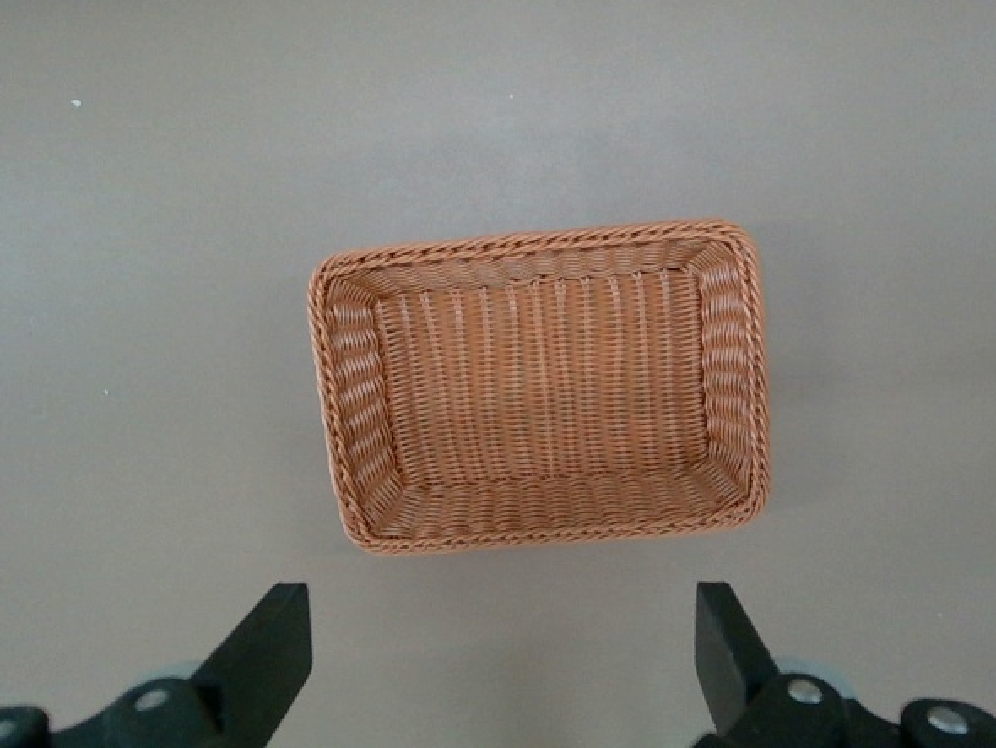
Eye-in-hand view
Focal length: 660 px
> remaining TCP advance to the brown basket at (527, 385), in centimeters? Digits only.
39.3
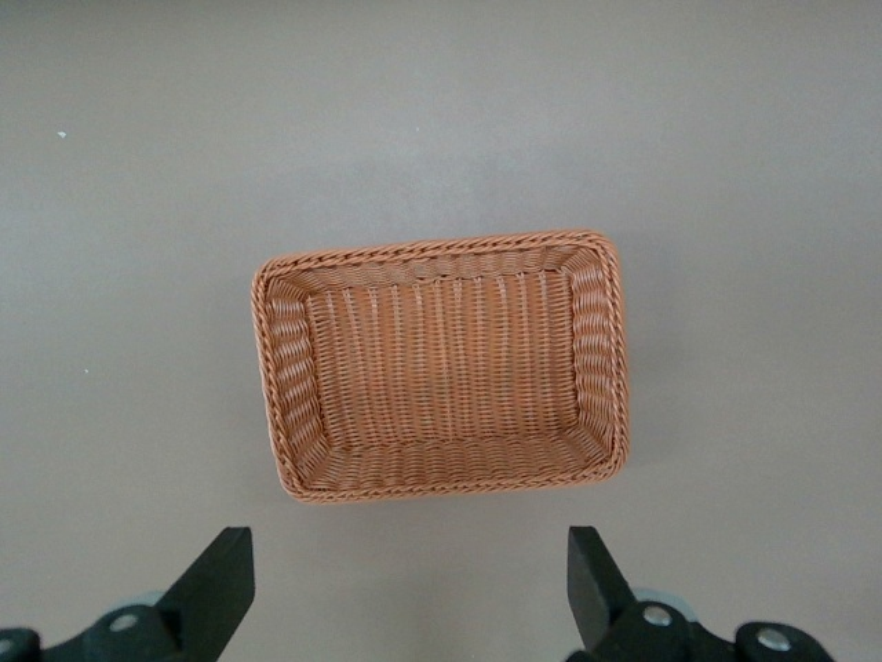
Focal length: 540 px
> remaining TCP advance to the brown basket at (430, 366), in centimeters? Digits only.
39.3
